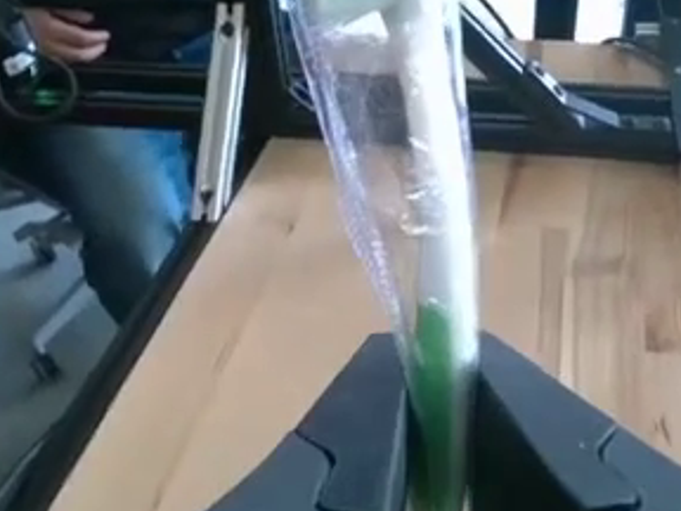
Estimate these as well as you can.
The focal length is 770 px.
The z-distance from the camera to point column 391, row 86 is 89 millimetres.
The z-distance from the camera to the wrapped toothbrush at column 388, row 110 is 89 millimetres.
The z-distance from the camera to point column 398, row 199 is 91 millimetres.
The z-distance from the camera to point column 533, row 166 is 524 millimetres.
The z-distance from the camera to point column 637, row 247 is 455 millimetres.
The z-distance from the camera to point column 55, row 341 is 1555 millimetres.
